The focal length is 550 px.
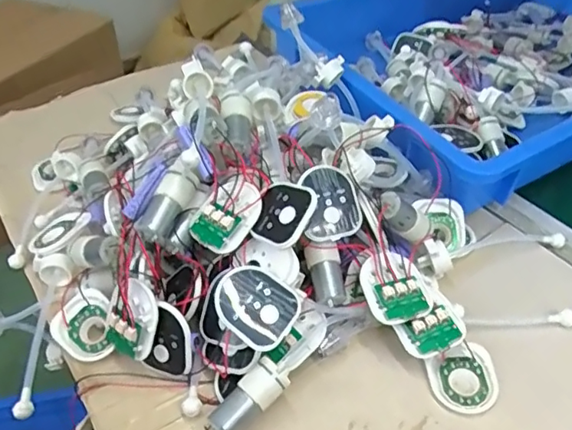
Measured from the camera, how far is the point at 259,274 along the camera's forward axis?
1.307 feet

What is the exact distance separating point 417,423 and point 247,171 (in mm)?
227

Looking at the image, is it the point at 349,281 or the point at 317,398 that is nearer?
the point at 317,398

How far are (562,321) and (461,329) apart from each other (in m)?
0.096

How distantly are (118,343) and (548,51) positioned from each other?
2.413 feet

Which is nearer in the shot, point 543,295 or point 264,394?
point 264,394

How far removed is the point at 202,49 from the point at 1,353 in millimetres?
1155

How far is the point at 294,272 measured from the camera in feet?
1.331

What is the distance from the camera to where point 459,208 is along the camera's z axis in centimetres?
51.6

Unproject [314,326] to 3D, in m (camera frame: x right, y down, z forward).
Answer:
(0.022, 0.085, 0.420)

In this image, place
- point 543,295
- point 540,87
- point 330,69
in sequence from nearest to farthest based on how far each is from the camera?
point 543,295
point 330,69
point 540,87

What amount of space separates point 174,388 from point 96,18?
1778 millimetres

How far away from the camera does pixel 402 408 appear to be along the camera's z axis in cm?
39.8

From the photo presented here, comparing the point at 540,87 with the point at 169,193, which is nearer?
the point at 169,193

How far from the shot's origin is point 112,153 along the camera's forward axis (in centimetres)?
61.3

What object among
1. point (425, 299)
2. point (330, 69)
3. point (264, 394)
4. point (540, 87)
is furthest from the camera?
point (540, 87)

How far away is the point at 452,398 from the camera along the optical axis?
40.0 cm

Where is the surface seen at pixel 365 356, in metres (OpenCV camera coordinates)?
(0.062, 0.111, 0.431)

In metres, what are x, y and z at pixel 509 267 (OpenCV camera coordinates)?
(0.203, 0.048, 0.501)

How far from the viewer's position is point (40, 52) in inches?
75.62

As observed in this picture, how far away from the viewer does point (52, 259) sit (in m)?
0.492

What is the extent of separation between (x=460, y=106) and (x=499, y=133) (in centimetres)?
6.1

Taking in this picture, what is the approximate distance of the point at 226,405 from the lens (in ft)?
1.244
